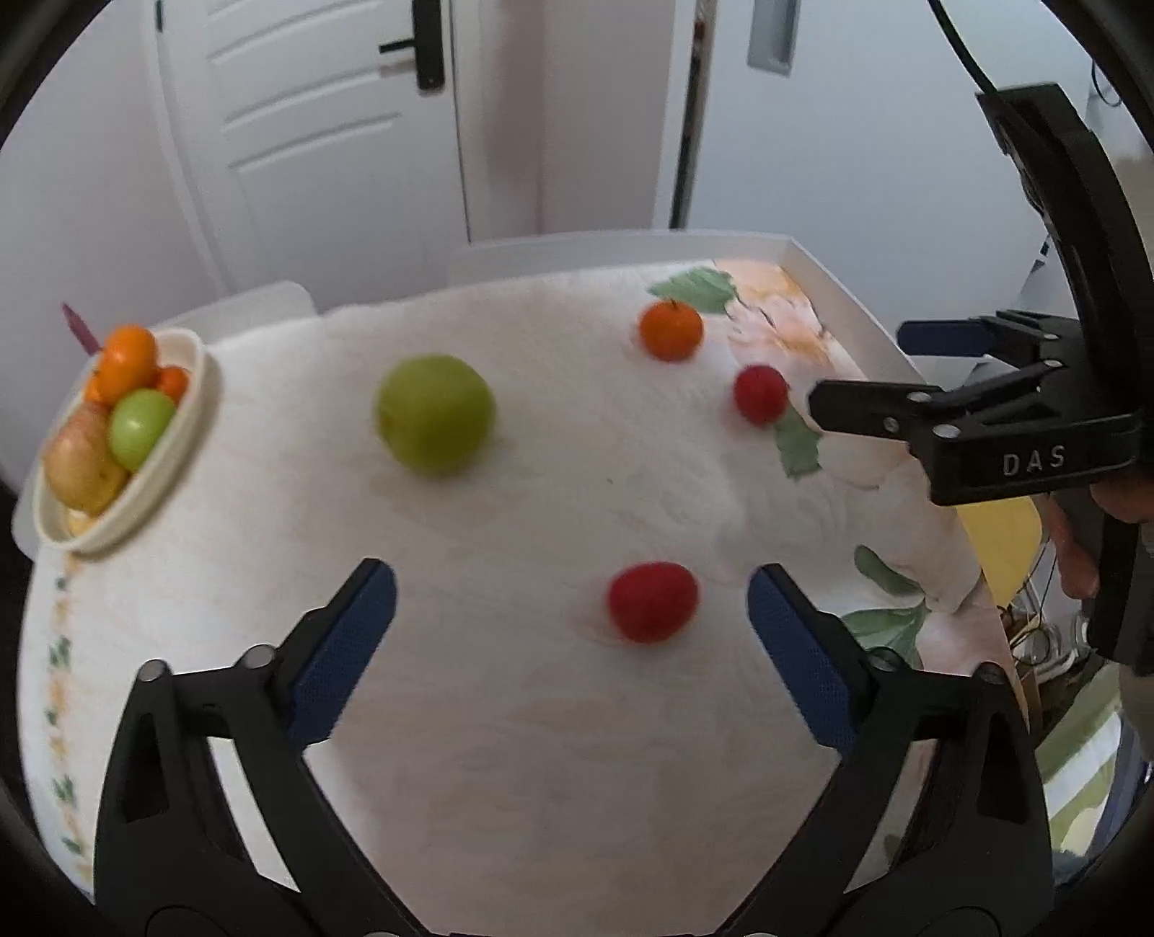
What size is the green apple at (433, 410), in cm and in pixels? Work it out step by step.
Physical size ≈ 5.1 cm
Opposite edges: (400, 461), (466, 363)
Apparent size = √((466 - 400)² + (461 - 363)²) = 118 px
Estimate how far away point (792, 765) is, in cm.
12.1
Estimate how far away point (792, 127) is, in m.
0.292
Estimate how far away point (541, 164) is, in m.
0.935
